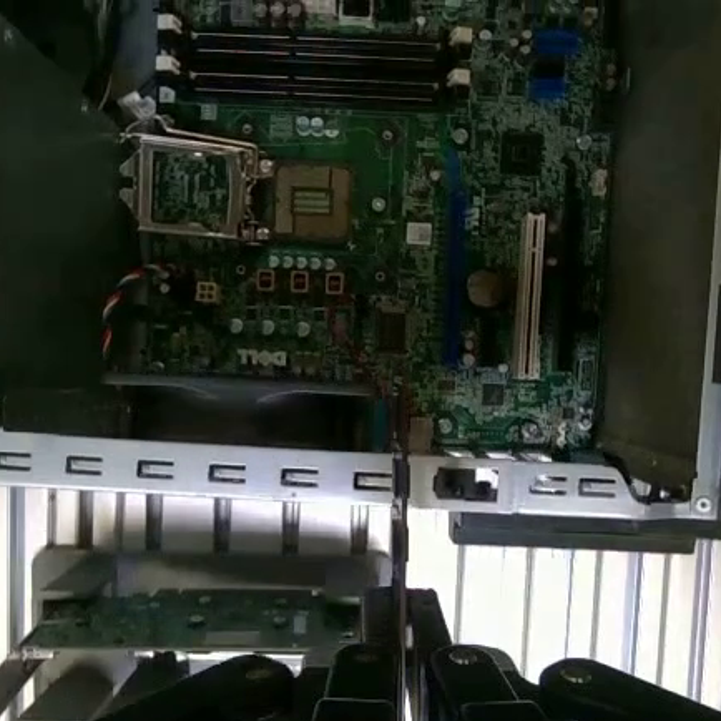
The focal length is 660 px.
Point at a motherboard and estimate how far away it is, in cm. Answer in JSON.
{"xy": [364, 198], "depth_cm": 35.1}
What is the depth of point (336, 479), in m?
0.199
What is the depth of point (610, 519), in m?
0.216
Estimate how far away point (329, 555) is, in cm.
37.2
